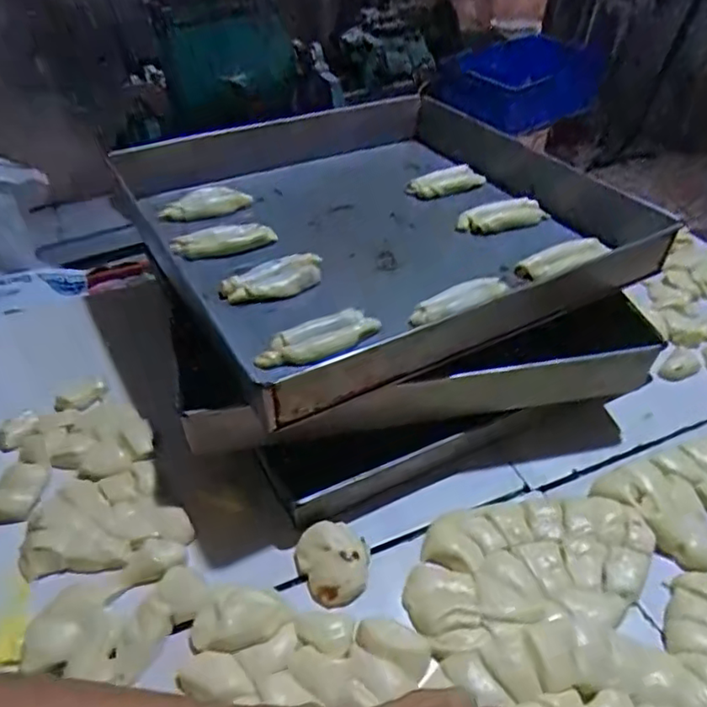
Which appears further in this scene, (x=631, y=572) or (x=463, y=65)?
(x=463, y=65)

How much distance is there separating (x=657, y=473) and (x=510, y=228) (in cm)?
31.9

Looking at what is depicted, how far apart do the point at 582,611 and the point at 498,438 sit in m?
0.176

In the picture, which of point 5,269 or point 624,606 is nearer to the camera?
point 624,606

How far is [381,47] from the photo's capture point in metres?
0.779

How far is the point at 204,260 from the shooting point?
2.139 ft

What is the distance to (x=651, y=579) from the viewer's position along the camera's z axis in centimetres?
47.8

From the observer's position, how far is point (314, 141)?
2.737 ft

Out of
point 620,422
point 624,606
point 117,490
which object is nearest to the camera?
point 624,606

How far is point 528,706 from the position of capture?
39.0cm

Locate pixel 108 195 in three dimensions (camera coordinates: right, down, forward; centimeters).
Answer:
(-85.4, -54.4, 208.5)

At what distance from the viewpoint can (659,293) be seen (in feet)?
2.556

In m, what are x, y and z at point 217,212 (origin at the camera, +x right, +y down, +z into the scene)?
(-0.161, -0.165, 0.709)

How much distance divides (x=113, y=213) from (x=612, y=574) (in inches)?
80.54

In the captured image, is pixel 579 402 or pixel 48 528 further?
pixel 579 402

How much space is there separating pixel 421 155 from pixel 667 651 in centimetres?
74.6

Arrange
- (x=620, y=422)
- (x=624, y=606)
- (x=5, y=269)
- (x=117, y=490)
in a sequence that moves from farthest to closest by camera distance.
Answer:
1. (x=5, y=269)
2. (x=620, y=422)
3. (x=117, y=490)
4. (x=624, y=606)

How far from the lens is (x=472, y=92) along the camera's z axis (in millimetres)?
952

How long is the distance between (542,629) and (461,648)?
0.065m

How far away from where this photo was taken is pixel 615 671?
0.419 meters

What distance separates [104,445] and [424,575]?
33.0 centimetres

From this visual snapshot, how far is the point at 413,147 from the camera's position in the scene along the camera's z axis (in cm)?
94.5

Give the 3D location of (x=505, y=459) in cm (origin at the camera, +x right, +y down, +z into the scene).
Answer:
(15.0, 10.5, 58.5)
